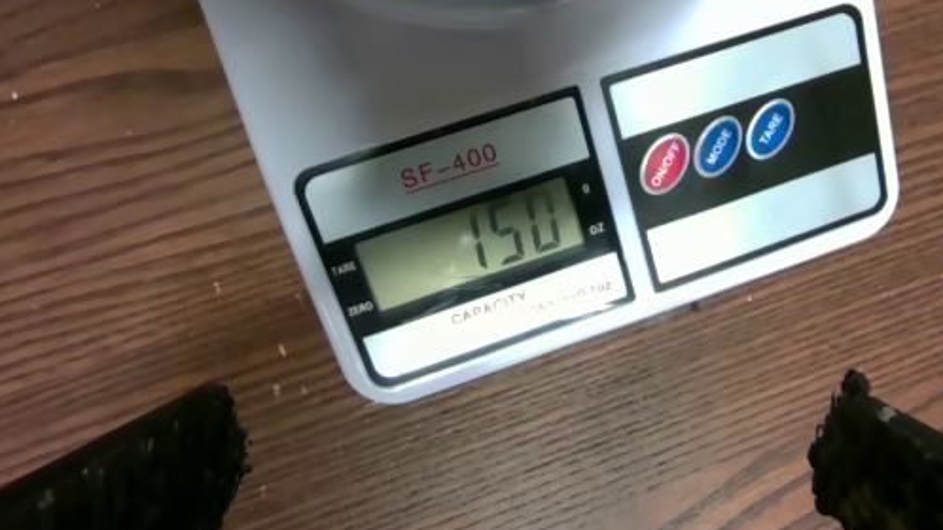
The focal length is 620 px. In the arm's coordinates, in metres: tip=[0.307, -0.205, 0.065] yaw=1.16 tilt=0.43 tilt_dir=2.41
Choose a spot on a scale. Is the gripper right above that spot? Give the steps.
Scale: at (555, 173)
Spot straight below the gripper: (507, 328)
Error right in the picture ≈ 0.011 m
Error up in the picture ≈ 0.038 m
Picture right, in the arm's axes = (cos(yaw), sin(yaw)) = (cos(1.16), sin(1.16)) = (0.399, 0.917)
Picture up, in the arm's axes = (-sin(yaw), cos(yaw)) = (-0.917, 0.399)
Move = error right × picture right + error up × picture up = 0.011 × (0.399, 0.917) + 0.038 × (-0.917, 0.399) = (-0.030, 0.025) m
New position = tip + move = (0.307, -0.205) + (-0.030, 0.025) = (0.277, -0.180) m
Distance to move = √((-0.030)² + 0.025²) = 0.039 m
Lined up (within 0.02 m)? 0.039 ≥ 0.02, so no
